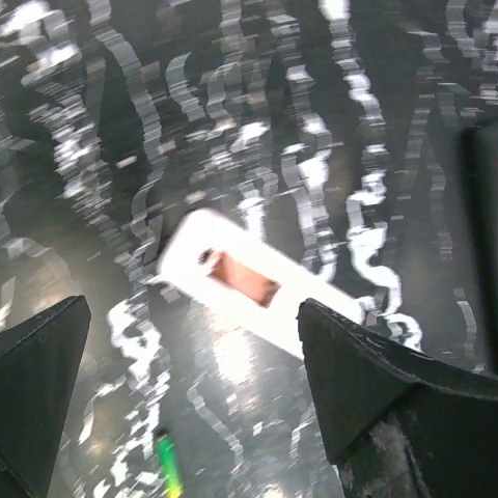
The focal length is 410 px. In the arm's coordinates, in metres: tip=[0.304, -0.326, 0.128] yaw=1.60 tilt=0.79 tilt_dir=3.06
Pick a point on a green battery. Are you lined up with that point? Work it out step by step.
Green battery: pixel (167, 465)
Where the gripper would land, going straight down: (172, 269)
Error right in the picture ≈ -0.001 m
Error up in the picture ≈ -0.134 m
Picture right, in the arm's axes = (cos(yaw), sin(yaw)) = (cos(1.60), sin(1.60)) = (-0.029, 1.000)
Picture up, in the arm's axes = (-sin(yaw), cos(yaw)) = (-1.000, -0.029)
Move = error right × picture right + error up × picture up = -0.001 × (-0.029, 1.000) + (-0.134) × (-1.000, -0.029) = (0.134, 0.003) m
Goal = tip + move = (0.304, -0.326) + (0.134, 0.003) = (0.438, -0.323) m
Distance to move = √(0.134² + 0.003²) = 0.134 m
Lined up (within 0.02 m)? 0.134 ≥ 0.02, so no
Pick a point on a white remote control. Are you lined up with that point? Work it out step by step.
White remote control: pixel (263, 291)
Where the gripper would land, going straight down: (172, 269)
Error right in the picture ≈ 0.057 m
Error up in the picture ≈ -0.013 m
Picture right, in the arm's axes = (cos(yaw), sin(yaw)) = (cos(1.60), sin(1.60)) = (-0.029, 1.000)
Picture up, in the arm's axes = (-sin(yaw), cos(yaw)) = (-1.000, -0.029)
Move = error right × picture right + error up × picture up = 0.057 × (-0.029, 1.000) + (-0.013) × (-1.000, -0.029) = (0.011, 0.057) m
Goal = tip + move = (0.304, -0.326) + (0.011, 0.057) = (0.315, -0.269) m
Distance to move = √(0.011² + 0.057²) = 0.058 m
Lined up (within 0.02 m)? 0.058 ≥ 0.02, so no
